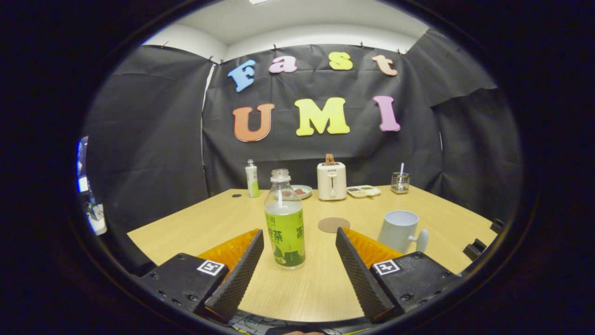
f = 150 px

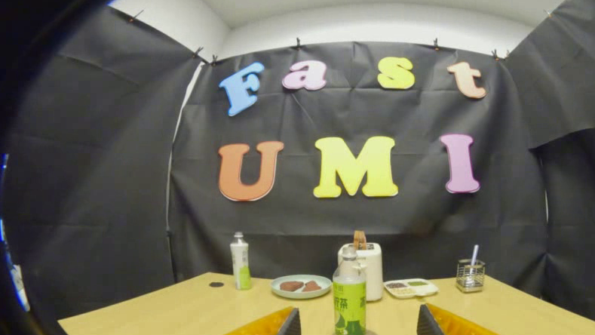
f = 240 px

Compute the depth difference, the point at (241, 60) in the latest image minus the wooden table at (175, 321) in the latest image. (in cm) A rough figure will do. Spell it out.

ninety-five centimetres

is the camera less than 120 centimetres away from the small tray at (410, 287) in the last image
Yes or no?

yes

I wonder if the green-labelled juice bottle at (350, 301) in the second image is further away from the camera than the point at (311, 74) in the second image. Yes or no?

no

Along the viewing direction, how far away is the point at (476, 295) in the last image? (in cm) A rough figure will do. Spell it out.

forty-four centimetres

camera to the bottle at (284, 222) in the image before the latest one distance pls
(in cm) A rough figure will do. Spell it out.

twenty centimetres

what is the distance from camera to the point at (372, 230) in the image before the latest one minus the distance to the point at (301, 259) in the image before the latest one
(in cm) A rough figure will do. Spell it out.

eleven centimetres

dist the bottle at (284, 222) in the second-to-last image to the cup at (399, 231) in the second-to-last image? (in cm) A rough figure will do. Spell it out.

twenty centimetres

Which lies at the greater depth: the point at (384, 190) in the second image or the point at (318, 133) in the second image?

the point at (318, 133) in the second image

